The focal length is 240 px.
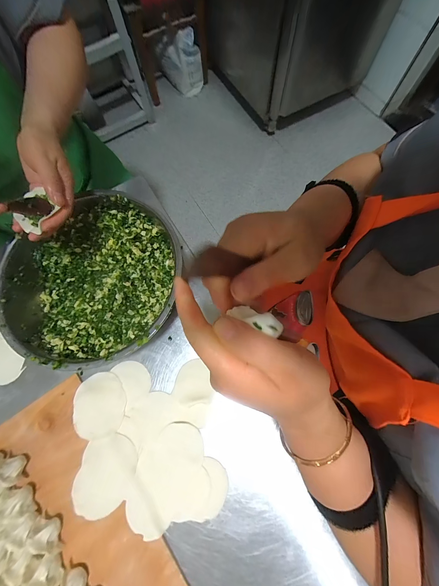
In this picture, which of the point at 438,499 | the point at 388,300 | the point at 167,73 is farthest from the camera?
the point at 167,73

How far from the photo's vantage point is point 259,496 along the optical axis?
0.343 metres

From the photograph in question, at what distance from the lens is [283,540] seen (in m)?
0.325

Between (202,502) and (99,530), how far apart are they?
0.149 m

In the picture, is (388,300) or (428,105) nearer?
(388,300)

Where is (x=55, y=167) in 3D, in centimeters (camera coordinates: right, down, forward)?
(-21.1, -16.2, 30.5)

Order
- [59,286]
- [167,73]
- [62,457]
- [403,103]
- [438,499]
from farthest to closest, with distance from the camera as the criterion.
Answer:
[167,73], [403,103], [59,286], [62,457], [438,499]

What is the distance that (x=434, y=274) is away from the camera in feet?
0.543

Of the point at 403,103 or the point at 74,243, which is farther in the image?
the point at 403,103

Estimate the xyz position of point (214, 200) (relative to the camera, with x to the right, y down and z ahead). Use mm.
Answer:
(-25, -496, 1262)

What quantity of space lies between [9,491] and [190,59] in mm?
1781

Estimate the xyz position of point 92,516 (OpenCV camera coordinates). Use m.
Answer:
(-0.181, 0.319, 0.337)

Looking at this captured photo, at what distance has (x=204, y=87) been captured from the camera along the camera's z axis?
1.414 metres

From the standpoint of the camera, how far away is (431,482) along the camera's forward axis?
0.140 meters

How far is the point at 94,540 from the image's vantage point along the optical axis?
0.331 meters

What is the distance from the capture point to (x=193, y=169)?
1339 mm

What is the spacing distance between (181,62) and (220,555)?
6.156 feet

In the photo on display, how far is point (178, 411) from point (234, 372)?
263 mm

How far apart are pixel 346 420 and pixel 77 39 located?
617 millimetres

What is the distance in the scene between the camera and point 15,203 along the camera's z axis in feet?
1.028

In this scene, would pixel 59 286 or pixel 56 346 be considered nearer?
pixel 56 346

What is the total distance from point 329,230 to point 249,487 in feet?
1.214

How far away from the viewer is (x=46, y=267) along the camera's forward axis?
0.416 meters
